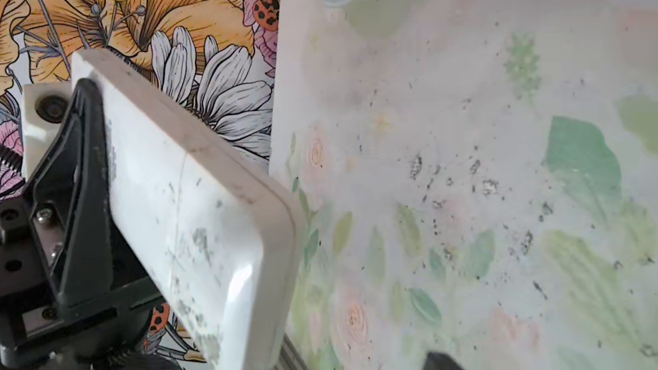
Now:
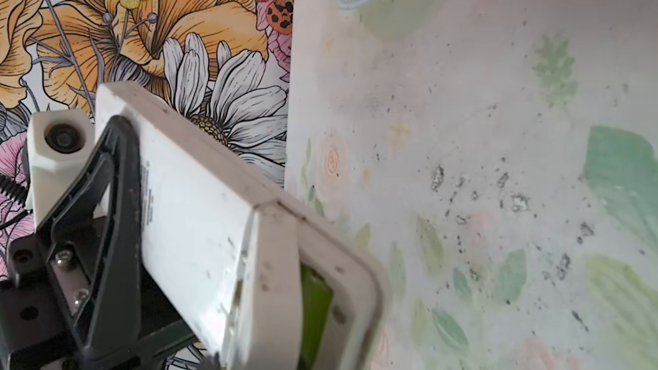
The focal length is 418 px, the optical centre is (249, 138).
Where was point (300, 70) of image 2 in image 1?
[286, 65]
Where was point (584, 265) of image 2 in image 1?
[544, 240]
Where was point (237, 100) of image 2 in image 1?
[223, 94]
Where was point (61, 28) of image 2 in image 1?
[49, 18]
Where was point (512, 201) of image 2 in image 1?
[482, 186]
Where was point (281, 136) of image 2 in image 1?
[266, 130]
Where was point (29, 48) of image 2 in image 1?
[16, 37]
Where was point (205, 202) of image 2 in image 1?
moved
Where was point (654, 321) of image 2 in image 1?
[602, 286]
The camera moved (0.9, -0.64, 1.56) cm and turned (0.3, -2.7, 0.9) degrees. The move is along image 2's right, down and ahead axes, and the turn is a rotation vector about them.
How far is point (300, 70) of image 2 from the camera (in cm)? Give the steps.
Same point in image 1: (286, 65)
Lens distortion: small
Corrected for the turn = (286, 65) rotated by (-0.3, 2.7, -0.9) degrees = (305, 66)
Parallax in x = 305 - 300 = 5 px, too small to triangulate
Depth ≈ 59.8 cm
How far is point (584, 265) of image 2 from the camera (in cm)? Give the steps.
Same point in image 1: (544, 240)
Lens distortion: small, but non-square pixels can throw off triangulation
Depth ≈ 19.3 cm
